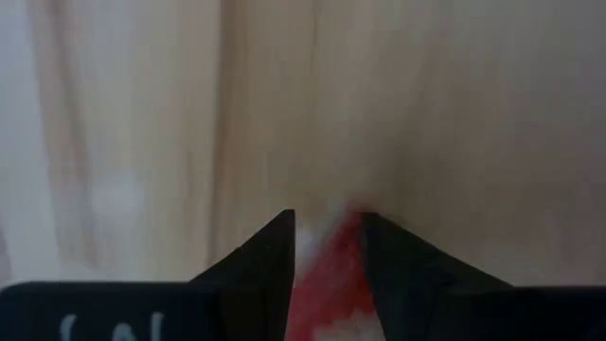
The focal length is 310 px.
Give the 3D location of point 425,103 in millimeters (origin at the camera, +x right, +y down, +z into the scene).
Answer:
(33, -19, 84)

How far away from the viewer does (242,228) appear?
0.109 metres

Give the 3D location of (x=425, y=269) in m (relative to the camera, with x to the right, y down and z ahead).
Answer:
(0.026, 0.020, 0.065)

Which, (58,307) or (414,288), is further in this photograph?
(414,288)

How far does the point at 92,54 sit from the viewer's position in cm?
10.9

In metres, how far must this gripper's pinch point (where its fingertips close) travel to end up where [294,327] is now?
0.043

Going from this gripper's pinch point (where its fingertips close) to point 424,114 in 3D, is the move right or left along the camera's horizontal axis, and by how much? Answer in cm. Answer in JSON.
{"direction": "right", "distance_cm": 2.3}

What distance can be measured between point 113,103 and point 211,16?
0.052m

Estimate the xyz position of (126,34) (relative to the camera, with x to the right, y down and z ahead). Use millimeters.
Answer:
(-60, -47, 103)

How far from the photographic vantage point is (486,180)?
0.283 feet

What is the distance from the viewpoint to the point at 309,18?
0.086 m

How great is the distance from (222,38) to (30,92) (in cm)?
8.9

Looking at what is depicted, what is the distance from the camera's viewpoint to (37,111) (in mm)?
124

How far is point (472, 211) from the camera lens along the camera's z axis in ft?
0.295

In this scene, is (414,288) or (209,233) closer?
(414,288)

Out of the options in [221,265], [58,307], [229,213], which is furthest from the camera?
[229,213]

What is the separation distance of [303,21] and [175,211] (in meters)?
0.080

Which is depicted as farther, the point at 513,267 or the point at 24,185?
the point at 24,185

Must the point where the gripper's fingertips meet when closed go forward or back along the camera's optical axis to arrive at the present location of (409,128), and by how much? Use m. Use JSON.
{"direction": "back", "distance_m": 0.022}

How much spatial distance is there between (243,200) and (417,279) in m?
0.062

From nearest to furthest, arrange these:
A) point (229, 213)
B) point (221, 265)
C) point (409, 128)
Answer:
point (221, 265)
point (409, 128)
point (229, 213)

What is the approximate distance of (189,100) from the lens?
0.341 feet

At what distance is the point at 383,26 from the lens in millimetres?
81

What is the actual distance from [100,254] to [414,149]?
13.7 cm

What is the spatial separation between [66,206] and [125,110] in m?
0.056

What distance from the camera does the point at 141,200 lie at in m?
0.117

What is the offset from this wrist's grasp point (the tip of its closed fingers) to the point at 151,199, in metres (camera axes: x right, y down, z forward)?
(-0.068, -0.009, 0.006)
